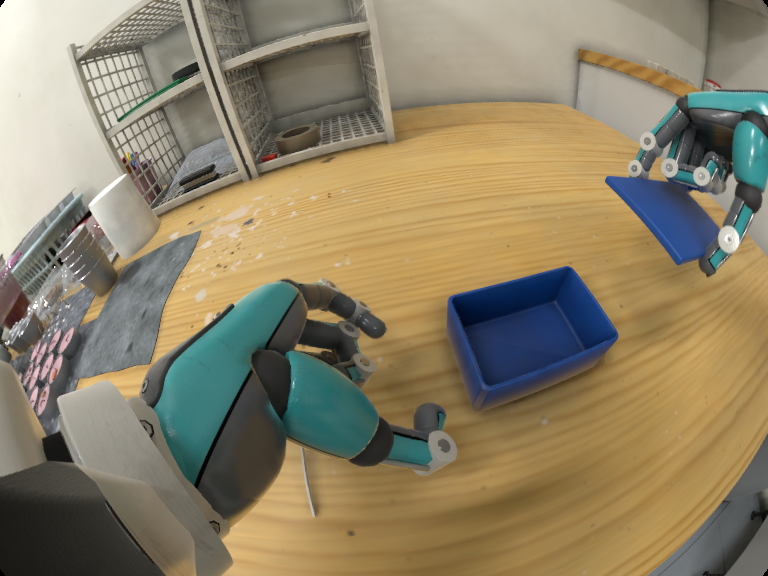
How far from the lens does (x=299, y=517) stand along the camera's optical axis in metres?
0.098

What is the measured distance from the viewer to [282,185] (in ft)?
1.031

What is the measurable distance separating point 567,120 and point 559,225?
38.1 centimetres

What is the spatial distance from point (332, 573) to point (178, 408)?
4.41 inches

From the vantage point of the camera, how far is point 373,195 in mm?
262

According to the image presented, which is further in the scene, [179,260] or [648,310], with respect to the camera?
[179,260]

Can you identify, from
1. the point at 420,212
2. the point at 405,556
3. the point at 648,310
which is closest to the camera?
the point at 405,556

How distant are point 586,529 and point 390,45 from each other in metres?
0.647

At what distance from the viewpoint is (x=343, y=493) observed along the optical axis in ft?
0.344

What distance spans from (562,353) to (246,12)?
2.098ft

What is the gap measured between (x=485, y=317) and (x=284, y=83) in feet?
1.760

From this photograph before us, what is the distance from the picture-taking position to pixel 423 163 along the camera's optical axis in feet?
0.974

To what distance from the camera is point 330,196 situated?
0.274 m

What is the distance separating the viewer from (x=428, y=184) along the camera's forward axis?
263 millimetres

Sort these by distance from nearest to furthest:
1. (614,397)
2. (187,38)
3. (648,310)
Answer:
(614,397), (648,310), (187,38)

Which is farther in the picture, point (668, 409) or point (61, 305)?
point (61, 305)

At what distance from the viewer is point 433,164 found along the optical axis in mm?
292

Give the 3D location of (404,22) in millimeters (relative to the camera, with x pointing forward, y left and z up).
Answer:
(364, -37, 484)

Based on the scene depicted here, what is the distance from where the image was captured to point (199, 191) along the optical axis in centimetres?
34.3

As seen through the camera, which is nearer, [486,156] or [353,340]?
[353,340]

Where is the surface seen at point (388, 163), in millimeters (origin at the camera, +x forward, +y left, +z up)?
(308, -5, 143)

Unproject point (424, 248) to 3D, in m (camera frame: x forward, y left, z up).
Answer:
(0.202, -0.029, 0.028)

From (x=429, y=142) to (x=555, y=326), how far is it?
293mm
